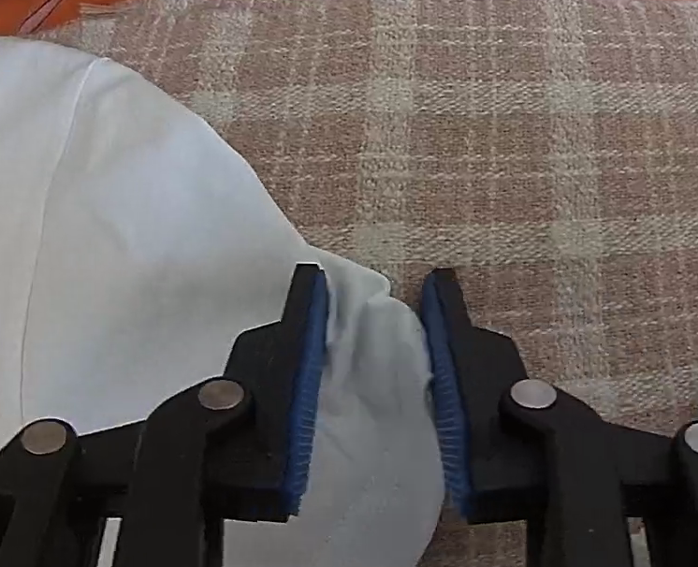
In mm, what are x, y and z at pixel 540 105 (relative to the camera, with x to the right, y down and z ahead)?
(49, -44, 135)

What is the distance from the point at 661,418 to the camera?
0.115 m

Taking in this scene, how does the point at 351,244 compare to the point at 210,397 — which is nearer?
the point at 210,397

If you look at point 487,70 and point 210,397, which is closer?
point 210,397

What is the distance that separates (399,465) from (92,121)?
11.6 cm

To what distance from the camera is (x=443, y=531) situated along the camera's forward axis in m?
0.117

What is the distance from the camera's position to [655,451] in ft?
0.231

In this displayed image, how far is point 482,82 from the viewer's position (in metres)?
0.138

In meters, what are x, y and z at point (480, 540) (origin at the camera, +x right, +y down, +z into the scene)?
(0.027, 0.058, 0.116)

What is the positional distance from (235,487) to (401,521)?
55 millimetres

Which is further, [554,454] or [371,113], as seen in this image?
[371,113]

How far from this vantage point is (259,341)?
9.7 centimetres

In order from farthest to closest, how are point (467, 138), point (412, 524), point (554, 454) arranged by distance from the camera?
1. point (467, 138)
2. point (412, 524)
3. point (554, 454)

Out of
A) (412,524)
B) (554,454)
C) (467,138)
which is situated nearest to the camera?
(554,454)

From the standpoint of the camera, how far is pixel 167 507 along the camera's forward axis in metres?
0.063

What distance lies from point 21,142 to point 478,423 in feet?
0.471

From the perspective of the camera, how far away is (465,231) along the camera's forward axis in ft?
0.429

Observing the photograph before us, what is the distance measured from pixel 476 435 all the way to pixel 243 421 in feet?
0.106

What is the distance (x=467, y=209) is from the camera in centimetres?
13.2

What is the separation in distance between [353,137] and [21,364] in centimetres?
10.6

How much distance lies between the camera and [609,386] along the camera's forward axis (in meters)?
0.119

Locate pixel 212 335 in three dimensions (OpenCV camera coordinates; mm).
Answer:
(-29, 12, 123)

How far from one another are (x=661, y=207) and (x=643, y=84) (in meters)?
0.035
